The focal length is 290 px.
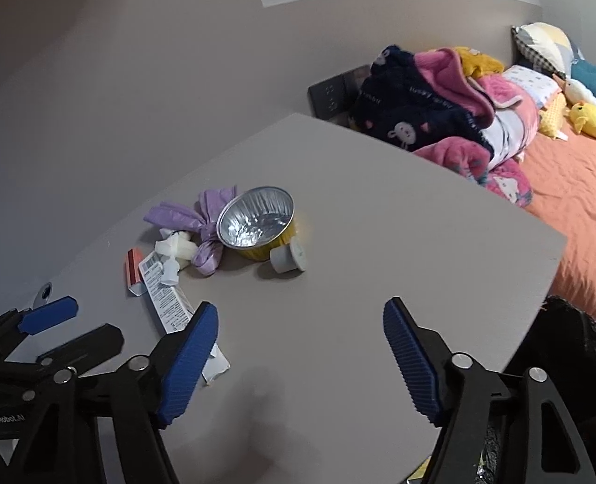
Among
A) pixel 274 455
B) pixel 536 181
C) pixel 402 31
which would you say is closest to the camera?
pixel 274 455

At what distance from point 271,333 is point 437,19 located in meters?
0.899

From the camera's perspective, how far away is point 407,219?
0.271 metres

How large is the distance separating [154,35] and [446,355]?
47.1 centimetres

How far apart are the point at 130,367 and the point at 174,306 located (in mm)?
179

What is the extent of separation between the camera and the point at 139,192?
1.377 feet

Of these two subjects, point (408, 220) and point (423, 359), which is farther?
point (408, 220)

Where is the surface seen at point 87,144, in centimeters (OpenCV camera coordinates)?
(-31.5, -14.2, 32.2)

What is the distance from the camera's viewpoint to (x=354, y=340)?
0.207 metres

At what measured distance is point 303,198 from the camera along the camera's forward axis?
1.092 feet

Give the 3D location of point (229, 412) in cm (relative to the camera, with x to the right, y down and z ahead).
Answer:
(-5.3, 13.3, 18.8)

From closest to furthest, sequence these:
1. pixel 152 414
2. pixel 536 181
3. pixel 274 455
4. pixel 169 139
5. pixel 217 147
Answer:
1. pixel 152 414
2. pixel 274 455
3. pixel 169 139
4. pixel 217 147
5. pixel 536 181

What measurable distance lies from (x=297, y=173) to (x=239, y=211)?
0.110m

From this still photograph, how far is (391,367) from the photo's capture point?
185mm

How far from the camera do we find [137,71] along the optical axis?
311 mm

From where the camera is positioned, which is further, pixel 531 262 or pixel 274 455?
pixel 531 262

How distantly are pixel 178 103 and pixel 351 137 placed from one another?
0.901 ft

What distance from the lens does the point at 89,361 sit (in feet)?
0.336

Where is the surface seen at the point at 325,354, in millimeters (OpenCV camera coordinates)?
(20, 86, 205)

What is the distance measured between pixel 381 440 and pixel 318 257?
17.1cm

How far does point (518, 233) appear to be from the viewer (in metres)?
0.221

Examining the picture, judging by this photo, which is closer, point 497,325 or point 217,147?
point 497,325

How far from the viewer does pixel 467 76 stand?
480mm
